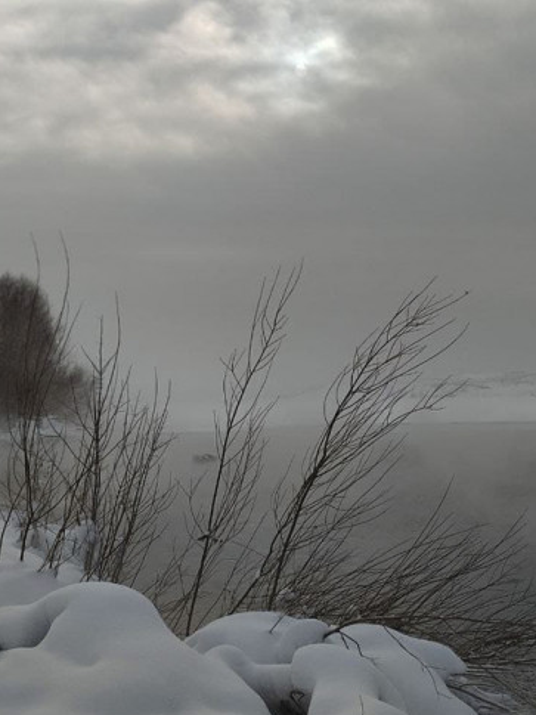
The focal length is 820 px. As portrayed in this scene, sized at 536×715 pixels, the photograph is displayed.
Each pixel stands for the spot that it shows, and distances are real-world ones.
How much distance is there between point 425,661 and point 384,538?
33.6ft

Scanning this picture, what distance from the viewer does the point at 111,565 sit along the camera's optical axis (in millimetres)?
4089

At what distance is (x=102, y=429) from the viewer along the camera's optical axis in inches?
154

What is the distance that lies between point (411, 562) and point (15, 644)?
232cm

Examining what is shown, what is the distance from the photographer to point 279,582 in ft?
14.0

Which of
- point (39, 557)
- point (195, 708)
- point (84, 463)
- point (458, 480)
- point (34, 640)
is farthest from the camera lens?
point (458, 480)

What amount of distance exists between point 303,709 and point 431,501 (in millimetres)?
15530

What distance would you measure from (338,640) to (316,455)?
102 cm

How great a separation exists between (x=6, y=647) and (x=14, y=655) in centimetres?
16

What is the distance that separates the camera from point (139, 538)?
426 centimetres

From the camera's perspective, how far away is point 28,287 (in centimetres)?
3051

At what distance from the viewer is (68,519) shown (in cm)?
388

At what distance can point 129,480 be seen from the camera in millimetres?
3983

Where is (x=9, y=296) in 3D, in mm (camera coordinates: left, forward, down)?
(9299, 29588, -2202)

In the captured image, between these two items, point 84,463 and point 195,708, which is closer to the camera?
point 195,708

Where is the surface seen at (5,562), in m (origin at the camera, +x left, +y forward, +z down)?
(1.04, 3.25, 0.81)

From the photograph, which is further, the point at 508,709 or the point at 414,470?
the point at 414,470

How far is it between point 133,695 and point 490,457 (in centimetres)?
3561

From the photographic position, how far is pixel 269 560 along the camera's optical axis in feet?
13.6

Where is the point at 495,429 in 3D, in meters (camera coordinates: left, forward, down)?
(-21.33, 75.99, 6.73)

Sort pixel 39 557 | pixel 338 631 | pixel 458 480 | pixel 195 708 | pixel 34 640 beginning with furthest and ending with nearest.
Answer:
pixel 458 480, pixel 39 557, pixel 338 631, pixel 34 640, pixel 195 708

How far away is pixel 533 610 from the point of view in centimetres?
750

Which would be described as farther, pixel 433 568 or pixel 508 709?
pixel 433 568
